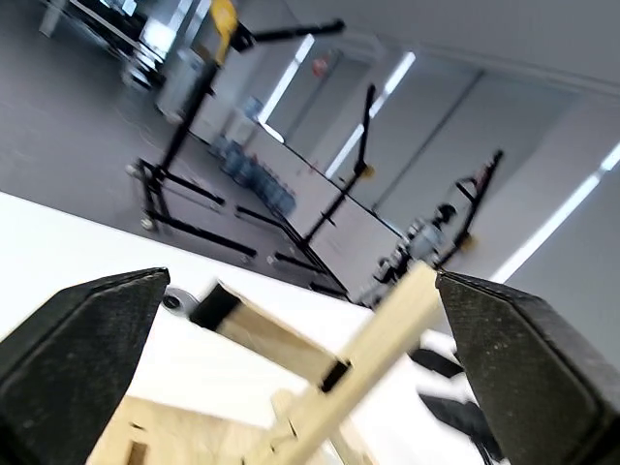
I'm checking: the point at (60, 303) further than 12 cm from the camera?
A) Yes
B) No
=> B
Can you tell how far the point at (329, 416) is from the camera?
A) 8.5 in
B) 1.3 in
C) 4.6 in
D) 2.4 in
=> A
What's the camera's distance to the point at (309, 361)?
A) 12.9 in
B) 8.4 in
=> B
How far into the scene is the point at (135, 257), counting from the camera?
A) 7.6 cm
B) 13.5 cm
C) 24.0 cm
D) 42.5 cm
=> D
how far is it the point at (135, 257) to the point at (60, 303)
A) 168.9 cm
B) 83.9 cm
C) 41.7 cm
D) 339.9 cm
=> C
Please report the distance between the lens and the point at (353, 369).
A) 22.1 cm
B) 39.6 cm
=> A
